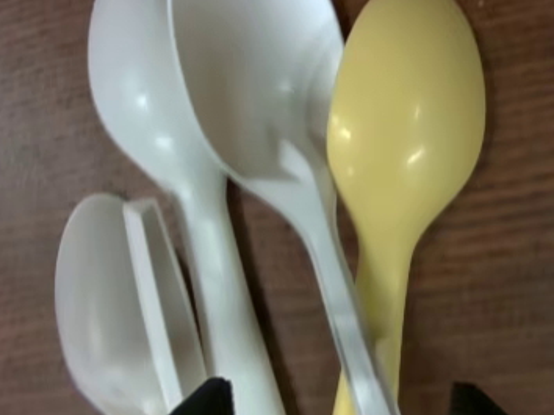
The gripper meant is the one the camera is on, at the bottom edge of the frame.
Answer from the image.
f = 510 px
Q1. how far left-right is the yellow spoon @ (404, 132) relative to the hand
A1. Right 0.013 m

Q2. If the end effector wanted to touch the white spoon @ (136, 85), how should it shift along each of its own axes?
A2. Left 0.044 m, up 0.052 m, forward 0.038 m

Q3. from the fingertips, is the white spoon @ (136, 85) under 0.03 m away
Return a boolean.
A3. False

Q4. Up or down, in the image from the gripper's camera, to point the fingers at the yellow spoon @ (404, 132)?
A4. Up

